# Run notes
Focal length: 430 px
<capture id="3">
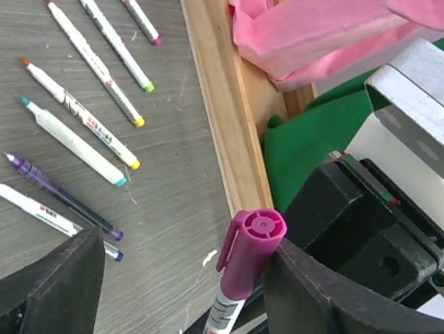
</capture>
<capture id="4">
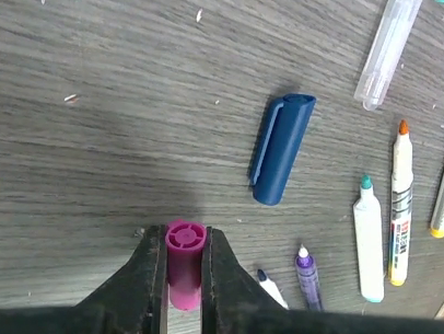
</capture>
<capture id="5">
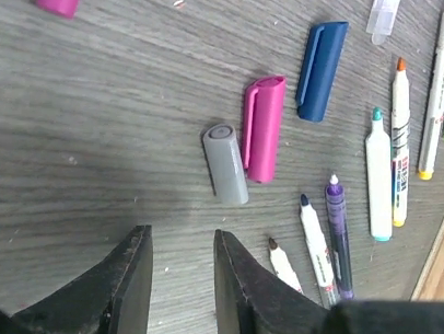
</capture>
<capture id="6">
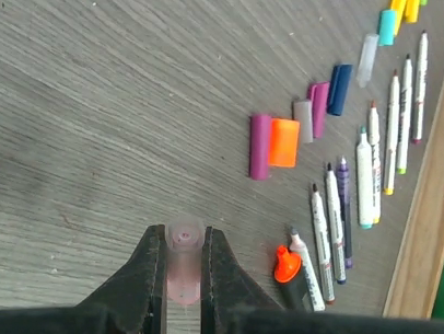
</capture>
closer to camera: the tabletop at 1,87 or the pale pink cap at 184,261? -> Looks like the pale pink cap.
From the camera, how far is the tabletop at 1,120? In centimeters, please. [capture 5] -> Roughly 10.3 cm from the viewpoint.
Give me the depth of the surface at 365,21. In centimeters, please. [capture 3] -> I'd say 37.7 cm.
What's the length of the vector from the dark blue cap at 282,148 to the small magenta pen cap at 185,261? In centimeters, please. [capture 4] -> 5.4 cm
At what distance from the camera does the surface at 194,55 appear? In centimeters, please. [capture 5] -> About 14.1 cm from the camera.
